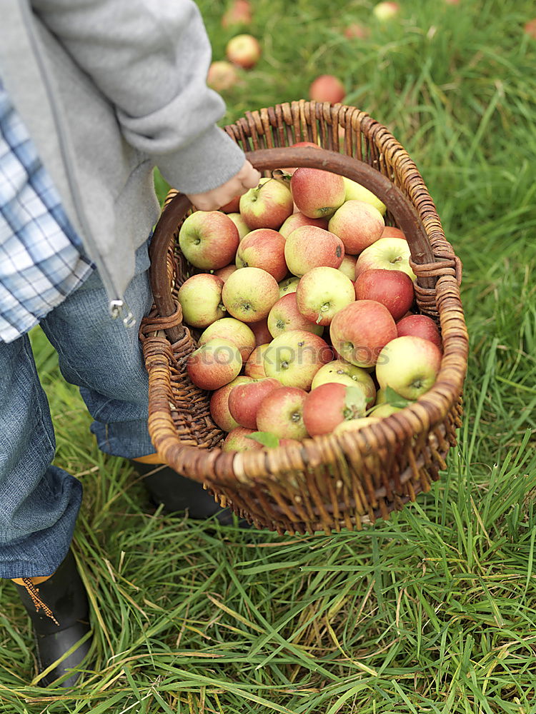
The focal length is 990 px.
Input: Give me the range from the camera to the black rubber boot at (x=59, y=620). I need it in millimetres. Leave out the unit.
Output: 1246
